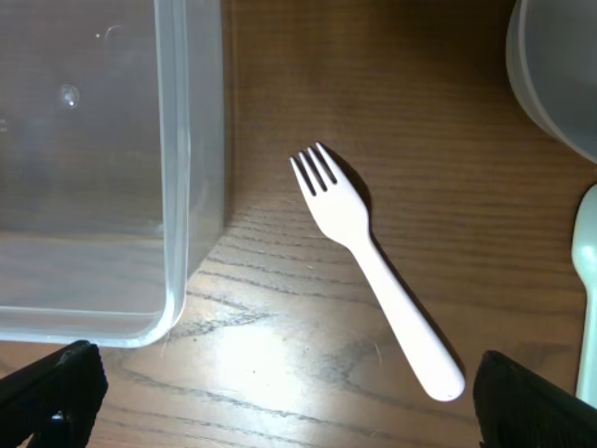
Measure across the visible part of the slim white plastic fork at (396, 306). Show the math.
True span ≈ 15.8 cm
Opposite edges: (304, 153), (452, 399)
Apparent span = √((452 − 304)² + (399 − 153)²) = 287 px
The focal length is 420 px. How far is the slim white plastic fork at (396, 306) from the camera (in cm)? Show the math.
Distance = focal length × true span ÷ apparent span = 420 × 15.8 ÷ 287 = 23.1 cm
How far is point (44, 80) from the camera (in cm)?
22.5
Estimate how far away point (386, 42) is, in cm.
20.2
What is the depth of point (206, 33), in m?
0.21
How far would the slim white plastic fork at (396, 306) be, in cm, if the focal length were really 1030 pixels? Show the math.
Distance = focal length × true span ÷ apparent span = 1030 × 15.8 ÷ 287 = 56.7 cm
